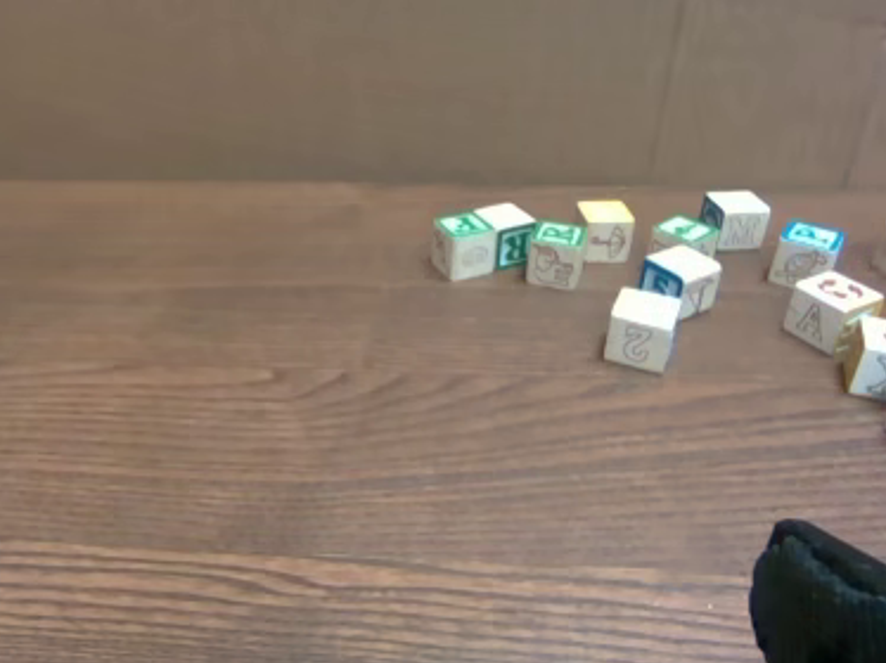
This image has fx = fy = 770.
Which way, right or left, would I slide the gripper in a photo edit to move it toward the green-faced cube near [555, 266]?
Right
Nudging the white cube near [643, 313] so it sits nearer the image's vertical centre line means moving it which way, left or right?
Left
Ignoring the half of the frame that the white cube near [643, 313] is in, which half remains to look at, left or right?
Left
